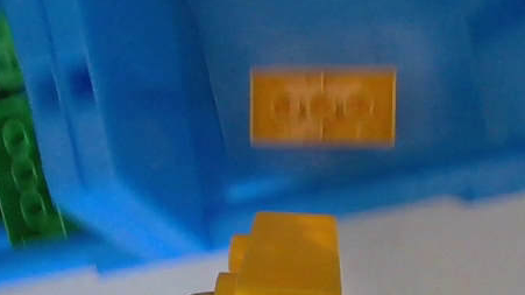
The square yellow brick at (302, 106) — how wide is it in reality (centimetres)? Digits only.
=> 3.2
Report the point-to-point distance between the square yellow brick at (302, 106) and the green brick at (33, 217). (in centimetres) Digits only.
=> 13.1
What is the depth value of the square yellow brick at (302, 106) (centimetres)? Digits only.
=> 20.4
